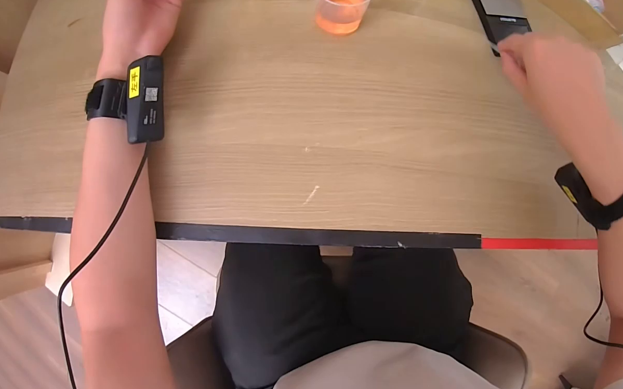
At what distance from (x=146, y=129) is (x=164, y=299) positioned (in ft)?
3.343

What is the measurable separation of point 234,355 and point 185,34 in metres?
0.449

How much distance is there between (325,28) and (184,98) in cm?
15.4

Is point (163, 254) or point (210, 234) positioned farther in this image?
point (163, 254)

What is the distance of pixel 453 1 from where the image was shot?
0.309 m

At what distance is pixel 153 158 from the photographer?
0.955 feet

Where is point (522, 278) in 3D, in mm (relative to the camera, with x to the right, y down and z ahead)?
(834, 321, 1047)

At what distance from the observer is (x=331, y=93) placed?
297mm

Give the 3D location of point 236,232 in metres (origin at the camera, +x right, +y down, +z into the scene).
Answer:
(-0.069, 0.034, 0.290)

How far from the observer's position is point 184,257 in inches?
39.35

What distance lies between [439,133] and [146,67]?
275 mm

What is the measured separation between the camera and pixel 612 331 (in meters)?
0.228

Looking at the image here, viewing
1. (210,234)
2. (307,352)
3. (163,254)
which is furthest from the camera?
(163,254)

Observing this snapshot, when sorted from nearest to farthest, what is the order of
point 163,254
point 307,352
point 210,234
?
point 210,234, point 307,352, point 163,254

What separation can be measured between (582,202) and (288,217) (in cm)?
29.3

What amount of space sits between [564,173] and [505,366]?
1.163ft

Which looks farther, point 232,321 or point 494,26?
point 232,321

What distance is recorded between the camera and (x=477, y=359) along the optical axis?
449 millimetres

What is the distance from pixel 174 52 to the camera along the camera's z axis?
29.4 cm

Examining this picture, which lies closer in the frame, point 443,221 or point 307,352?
point 443,221

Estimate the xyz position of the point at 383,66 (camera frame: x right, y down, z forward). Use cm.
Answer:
(6.8, -13.1, 30.1)

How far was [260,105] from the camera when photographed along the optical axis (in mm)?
296

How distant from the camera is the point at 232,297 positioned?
473 millimetres
